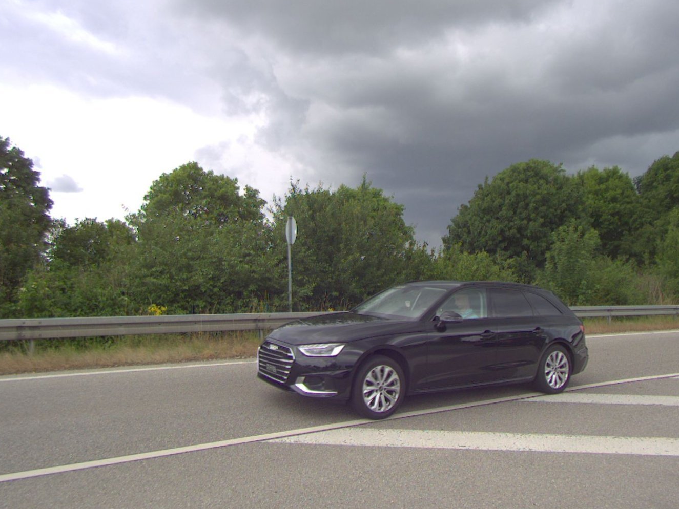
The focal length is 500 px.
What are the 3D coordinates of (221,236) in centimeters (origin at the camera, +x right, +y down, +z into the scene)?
(-276, -40, 1171)

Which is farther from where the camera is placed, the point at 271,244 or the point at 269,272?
the point at 271,244

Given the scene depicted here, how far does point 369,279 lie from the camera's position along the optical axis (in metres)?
13.5

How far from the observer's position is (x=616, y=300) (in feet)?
64.1

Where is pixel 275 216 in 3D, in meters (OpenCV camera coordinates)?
(-1.71, -0.98, 13.40)

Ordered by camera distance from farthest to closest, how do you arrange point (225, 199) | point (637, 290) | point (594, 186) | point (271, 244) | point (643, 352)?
point (594, 186) > point (225, 199) > point (637, 290) > point (271, 244) > point (643, 352)

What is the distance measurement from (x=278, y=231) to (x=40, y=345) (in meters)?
5.72

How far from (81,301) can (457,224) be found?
105 feet

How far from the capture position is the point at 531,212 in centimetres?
3452

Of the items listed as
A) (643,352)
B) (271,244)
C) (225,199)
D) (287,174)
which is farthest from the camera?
(225,199)

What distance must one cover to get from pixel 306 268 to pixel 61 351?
584 cm

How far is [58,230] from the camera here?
29278 mm

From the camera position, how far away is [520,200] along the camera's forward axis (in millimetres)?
35156

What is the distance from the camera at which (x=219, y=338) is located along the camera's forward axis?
10.4 metres

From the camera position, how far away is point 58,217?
1132 inches

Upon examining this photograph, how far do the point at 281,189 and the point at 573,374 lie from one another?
31.8 feet

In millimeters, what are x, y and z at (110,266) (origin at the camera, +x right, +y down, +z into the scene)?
(-5088, 241, 11000)

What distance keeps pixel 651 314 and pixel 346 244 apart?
1153 centimetres

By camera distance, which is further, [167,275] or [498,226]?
[498,226]

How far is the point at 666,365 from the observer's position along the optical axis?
884 centimetres

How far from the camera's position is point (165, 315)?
8.83m

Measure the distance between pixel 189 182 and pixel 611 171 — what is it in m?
34.7

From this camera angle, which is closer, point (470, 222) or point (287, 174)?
point (287, 174)
